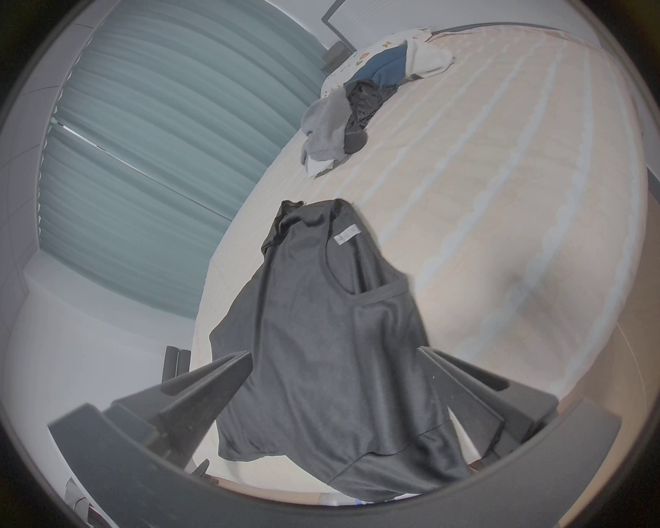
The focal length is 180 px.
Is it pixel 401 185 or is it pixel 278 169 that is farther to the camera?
pixel 278 169

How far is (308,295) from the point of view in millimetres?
257

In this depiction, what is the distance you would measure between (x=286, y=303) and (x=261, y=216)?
0.469 metres

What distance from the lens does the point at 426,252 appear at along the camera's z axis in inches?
6.52

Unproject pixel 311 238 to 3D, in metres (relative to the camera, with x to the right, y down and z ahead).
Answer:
(-0.032, -0.046, 0.310)

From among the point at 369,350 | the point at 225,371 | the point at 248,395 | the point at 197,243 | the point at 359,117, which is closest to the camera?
the point at 225,371

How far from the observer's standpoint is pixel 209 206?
135.3 cm

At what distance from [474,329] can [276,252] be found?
0.369 meters

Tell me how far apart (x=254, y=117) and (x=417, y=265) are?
1.591m

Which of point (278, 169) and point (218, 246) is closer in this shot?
point (278, 169)

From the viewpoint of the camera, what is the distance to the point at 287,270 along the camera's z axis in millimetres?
324

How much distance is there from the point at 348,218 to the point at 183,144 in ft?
5.318

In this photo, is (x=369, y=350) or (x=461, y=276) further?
(x=369, y=350)

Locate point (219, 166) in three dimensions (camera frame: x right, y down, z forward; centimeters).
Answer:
(-89.7, -79.9, 119.1)

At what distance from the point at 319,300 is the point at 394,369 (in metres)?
0.130

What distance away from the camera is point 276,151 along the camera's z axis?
1.287 meters

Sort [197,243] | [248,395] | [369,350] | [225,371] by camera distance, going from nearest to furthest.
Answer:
[225,371] < [369,350] < [248,395] < [197,243]

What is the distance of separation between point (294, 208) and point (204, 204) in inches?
57.18

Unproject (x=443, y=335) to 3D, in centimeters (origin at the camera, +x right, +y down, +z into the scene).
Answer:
(9.5, 5.9, 12.7)

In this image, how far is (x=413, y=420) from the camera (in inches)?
4.17

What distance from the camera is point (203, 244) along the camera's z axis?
1.525 m

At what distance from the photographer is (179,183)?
112.7 centimetres

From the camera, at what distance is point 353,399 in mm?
149
